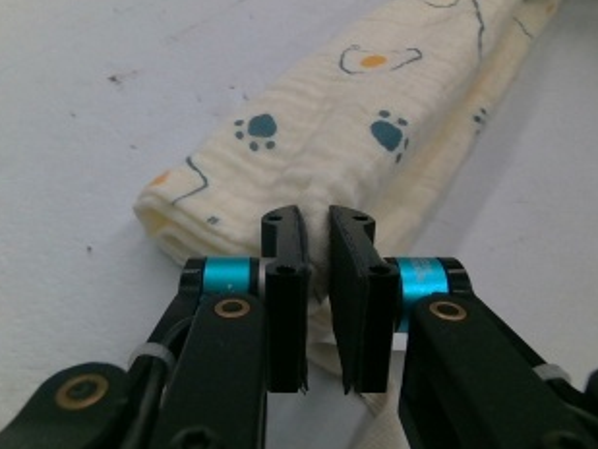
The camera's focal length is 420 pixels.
### distance from the spot at (x=324, y=426) to the spot at (x=302, y=70) (millimetres)? Answer in JSON.
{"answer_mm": 129}

### Estimate how far from the lens the spot at (x=523, y=167) is. Measure in millimetres. Answer in JSON.
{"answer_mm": 188}

### which is deeper the spot at (x=55, y=246) or the spot at (x=302, y=70)
Answer in JSON.
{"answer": "spot at (x=302, y=70)"}

### depth from camera for the spot at (x=2, y=391)
Measure in millimetres. Answer in JSON.
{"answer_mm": 106}

